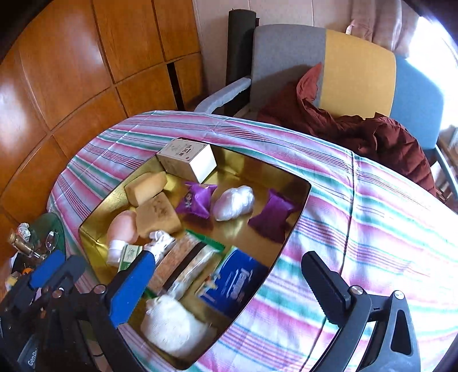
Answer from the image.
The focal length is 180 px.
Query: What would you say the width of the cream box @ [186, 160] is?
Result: 2.7 inches
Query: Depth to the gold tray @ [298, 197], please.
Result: 9.9 inches
